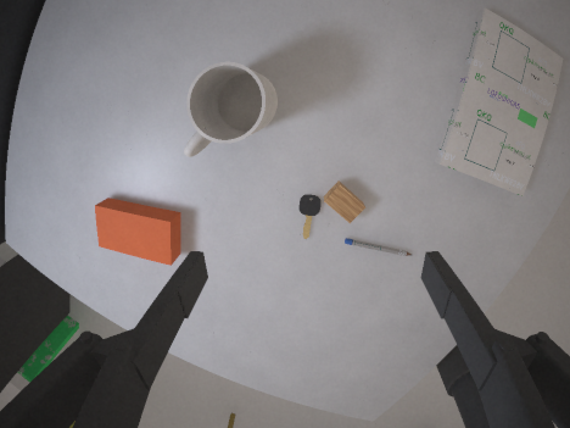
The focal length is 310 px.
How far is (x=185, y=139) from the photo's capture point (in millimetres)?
337

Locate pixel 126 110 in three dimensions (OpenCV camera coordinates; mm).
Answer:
(-199, -125, 330)

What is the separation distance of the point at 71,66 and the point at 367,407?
2.422 feet

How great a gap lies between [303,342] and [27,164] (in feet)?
1.71

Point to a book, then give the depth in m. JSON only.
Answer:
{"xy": [501, 105], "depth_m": 0.271}

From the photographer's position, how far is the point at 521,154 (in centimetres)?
28.7

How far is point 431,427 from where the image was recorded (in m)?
1.95

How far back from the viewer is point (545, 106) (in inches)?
10.31

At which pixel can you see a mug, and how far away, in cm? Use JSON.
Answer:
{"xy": [228, 105], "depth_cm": 31.6}

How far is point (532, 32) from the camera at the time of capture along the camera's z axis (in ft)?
0.80

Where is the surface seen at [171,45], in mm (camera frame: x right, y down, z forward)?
(-135, -191, 299)

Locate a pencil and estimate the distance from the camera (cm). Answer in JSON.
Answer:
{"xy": [376, 246], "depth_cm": 35.7}

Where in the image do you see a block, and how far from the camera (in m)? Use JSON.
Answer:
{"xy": [344, 201], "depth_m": 0.328}

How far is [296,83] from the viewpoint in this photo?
30.6 cm

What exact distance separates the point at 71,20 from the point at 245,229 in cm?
38.4

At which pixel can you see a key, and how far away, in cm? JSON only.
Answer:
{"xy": [309, 211], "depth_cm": 35.2}

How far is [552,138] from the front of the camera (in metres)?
0.29

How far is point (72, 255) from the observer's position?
1.370 ft

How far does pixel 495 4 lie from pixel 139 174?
491 mm
